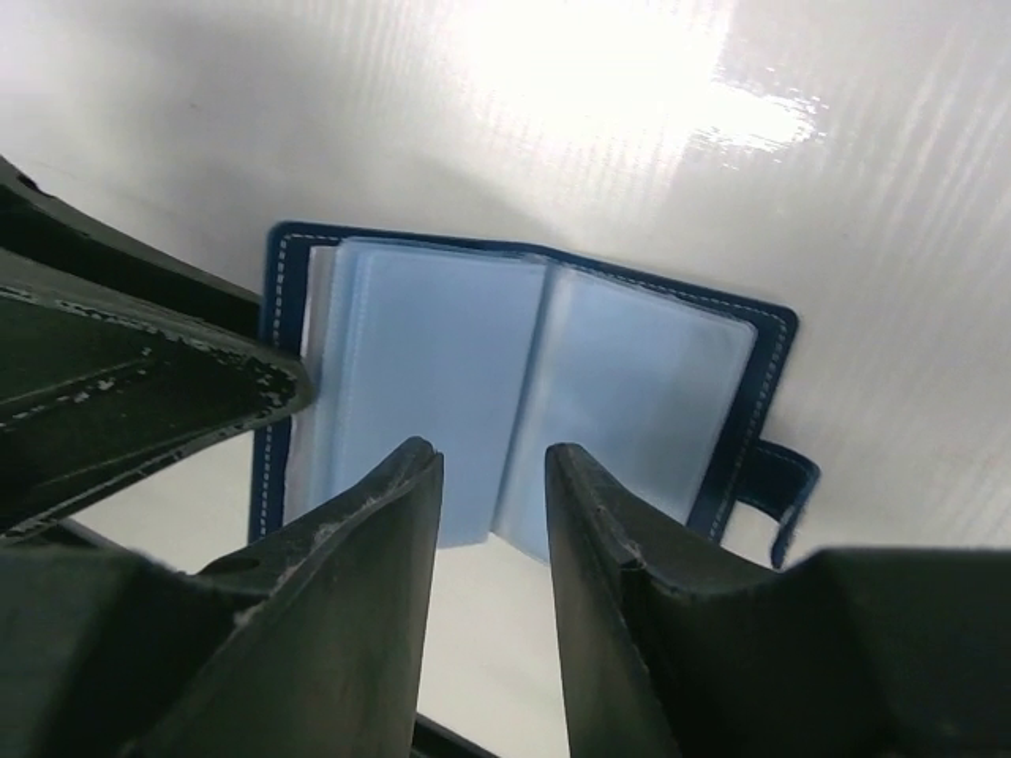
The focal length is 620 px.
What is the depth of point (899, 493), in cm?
18.2
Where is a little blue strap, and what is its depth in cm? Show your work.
Location: (782, 490)
Edge pixels: (737, 489), (799, 515)
Size in pixels = √((799 - 737)² + (515 - 489)²) = 67 px
True size ≈ 2.0 cm
Distance = focal length · true size / size in pixels = 620 · 2.0 / 67 = 18.5 cm
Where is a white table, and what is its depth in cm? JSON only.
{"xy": [883, 237], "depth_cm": 16.3}
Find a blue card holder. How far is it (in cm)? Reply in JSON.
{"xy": [536, 397], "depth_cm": 20.3}
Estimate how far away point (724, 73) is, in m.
0.161
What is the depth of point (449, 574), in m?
0.233
